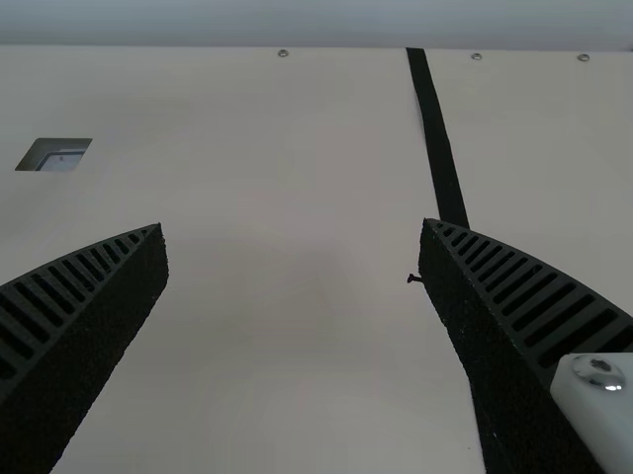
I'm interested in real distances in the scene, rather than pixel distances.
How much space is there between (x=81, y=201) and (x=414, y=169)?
32.2cm

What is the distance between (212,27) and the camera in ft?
1.82

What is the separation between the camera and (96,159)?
0.40m

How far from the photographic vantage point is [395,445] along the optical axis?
0.24m

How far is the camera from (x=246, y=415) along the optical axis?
0.823 ft

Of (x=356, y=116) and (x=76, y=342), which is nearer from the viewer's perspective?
(x=76, y=342)

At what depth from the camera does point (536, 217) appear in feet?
1.14

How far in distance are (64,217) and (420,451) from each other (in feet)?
1.15

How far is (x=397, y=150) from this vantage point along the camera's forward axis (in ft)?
1.32

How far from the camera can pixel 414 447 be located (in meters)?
0.24

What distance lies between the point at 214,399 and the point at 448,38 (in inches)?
21.97

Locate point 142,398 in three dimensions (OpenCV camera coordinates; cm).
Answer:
(-11.6, 10.8, 25.7)

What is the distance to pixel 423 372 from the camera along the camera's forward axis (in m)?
0.27

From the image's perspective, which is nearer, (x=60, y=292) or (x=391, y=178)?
(x=60, y=292)

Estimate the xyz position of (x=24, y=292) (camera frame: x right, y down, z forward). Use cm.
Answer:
(-6.2, 1.2, 8.1)

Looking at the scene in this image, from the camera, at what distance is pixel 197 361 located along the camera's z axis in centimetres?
27.2

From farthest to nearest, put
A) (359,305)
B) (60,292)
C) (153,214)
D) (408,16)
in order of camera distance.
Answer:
(408,16)
(153,214)
(359,305)
(60,292)

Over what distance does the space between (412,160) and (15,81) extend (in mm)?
503

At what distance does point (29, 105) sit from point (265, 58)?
0.29m

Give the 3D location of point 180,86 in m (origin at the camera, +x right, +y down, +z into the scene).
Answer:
(-0.169, -0.186, 0.478)

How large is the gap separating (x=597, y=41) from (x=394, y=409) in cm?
60.4

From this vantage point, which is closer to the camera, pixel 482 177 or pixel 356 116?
pixel 482 177

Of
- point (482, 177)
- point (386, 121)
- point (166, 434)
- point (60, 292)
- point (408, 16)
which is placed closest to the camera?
point (60, 292)
